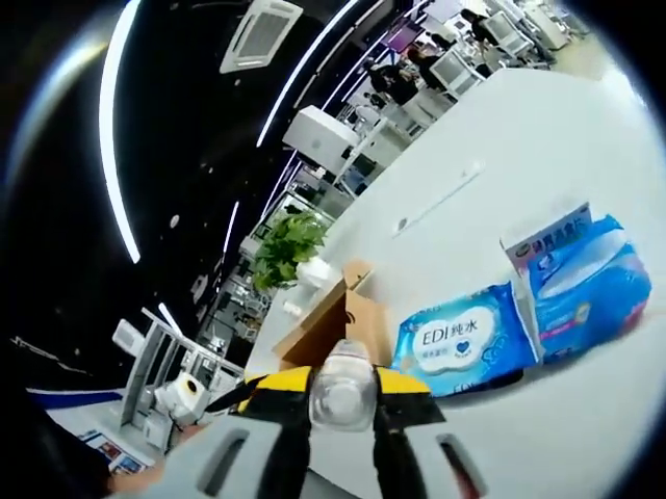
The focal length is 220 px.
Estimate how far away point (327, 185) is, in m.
5.818
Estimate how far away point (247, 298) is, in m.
5.765
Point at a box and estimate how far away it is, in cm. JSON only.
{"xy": [302, 348], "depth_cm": 50.0}
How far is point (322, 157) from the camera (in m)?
5.203
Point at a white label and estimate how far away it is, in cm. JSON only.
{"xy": [454, 343], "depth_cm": 20.7}
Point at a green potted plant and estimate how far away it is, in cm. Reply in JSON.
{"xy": [289, 244], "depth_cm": 79.2}
